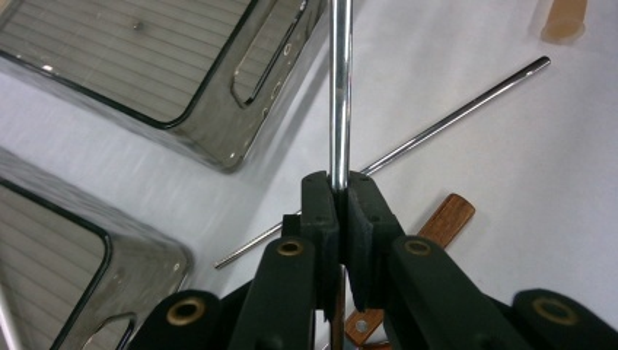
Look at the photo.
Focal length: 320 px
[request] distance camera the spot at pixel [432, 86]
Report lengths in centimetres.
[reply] ~20.4 cm
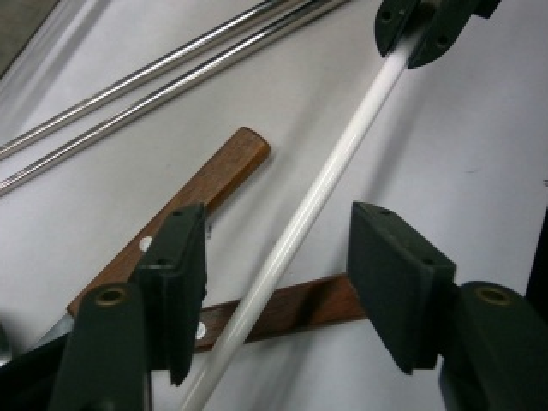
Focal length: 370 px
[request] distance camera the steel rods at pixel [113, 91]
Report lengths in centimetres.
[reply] ~16.7 cm
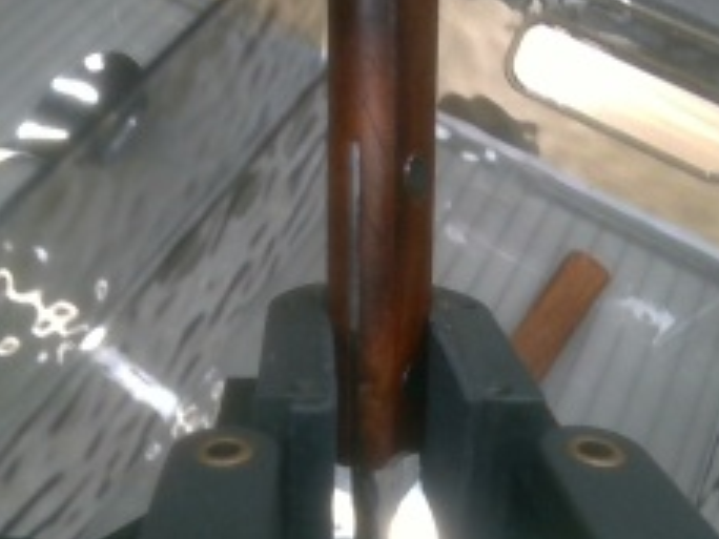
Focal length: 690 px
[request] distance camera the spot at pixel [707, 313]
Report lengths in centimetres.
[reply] ~24.9 cm
